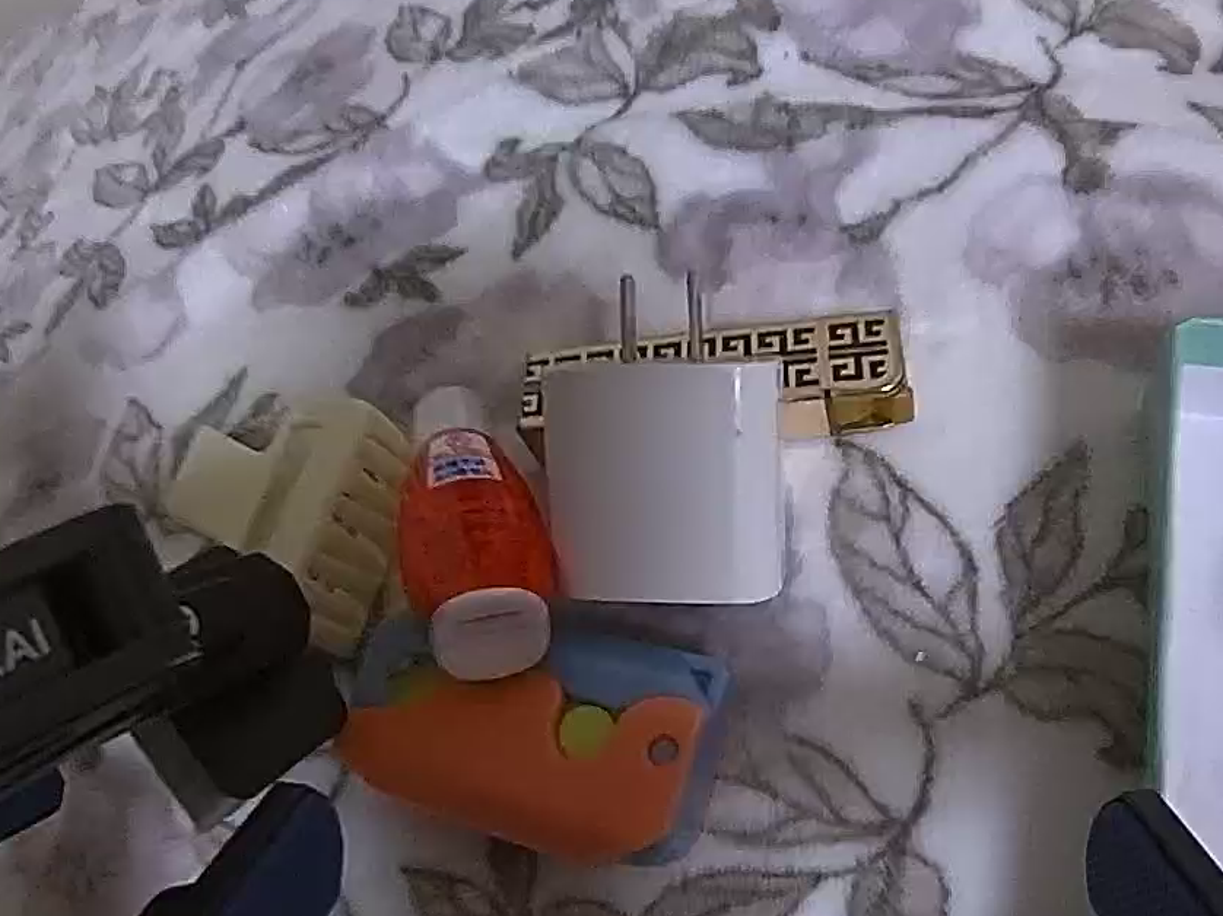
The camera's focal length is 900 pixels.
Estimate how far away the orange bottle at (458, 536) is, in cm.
16.4
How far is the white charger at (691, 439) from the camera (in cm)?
15.7
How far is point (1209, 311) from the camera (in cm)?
17.7
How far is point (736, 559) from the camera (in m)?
0.155
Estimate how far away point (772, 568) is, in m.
0.159
